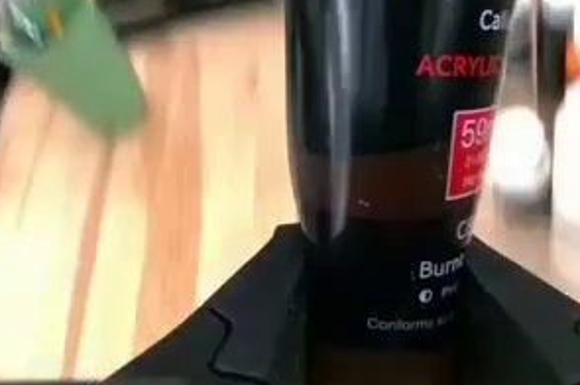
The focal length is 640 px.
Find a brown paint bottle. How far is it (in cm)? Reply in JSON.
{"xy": [406, 85], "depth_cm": 7.8}
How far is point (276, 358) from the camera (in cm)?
6.5
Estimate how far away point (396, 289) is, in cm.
8.6
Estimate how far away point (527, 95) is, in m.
0.48
